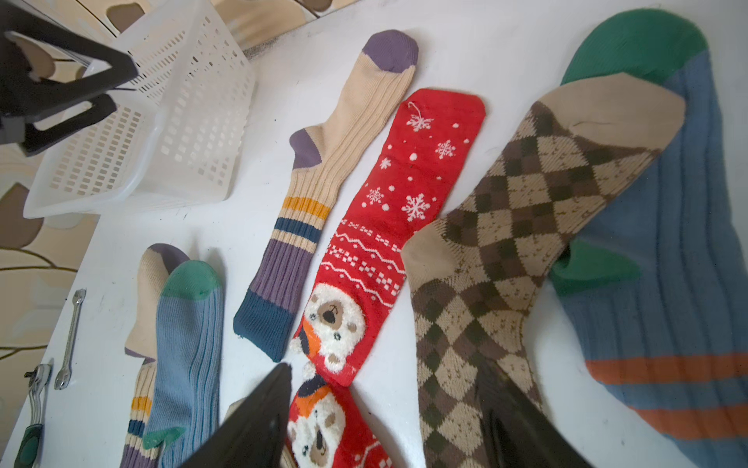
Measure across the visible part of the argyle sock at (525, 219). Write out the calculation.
Physical size ≈ 23.9 cm
Opposite edges: (421, 434), (595, 77)
Apparent size = sqrt((595 - 421)^2 + (434 - 77)^2) = 397 px
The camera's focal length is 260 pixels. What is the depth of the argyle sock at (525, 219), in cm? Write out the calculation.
Depth = focal length * physical size / apparent size = 260 * 23.9 / 397 = 15.7 cm
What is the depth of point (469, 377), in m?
0.16
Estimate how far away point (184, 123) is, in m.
0.29
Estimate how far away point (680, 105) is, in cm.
14.4
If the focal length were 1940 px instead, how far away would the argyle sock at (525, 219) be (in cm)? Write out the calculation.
Depth = focal length * physical size / apparent size = 1940 * 23.9 / 397 = 116.8 cm
